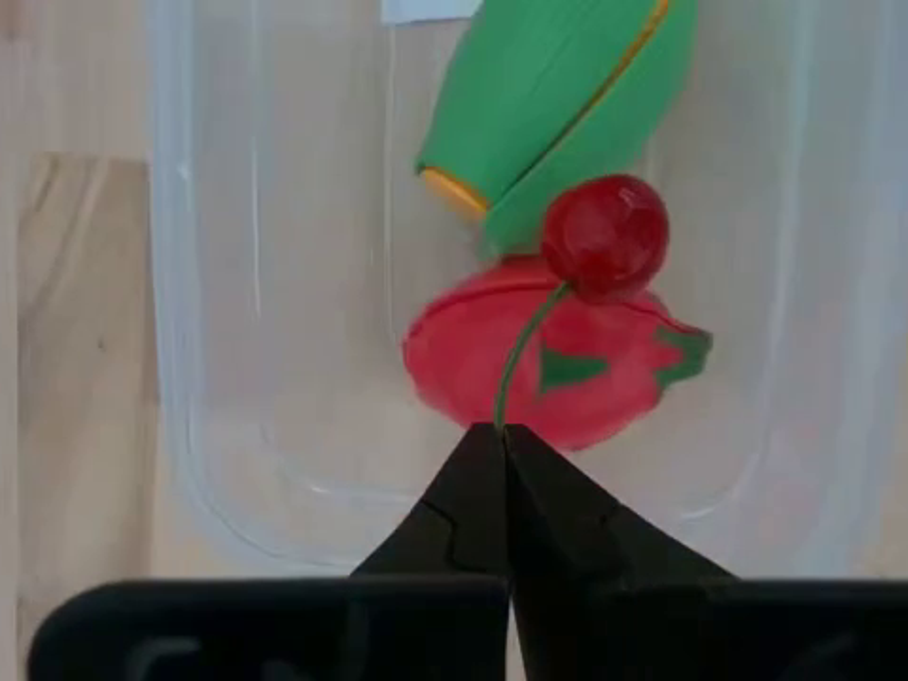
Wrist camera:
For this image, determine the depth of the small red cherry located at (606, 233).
About 11.6 centimeters.
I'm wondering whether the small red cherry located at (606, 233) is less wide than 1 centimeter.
No.
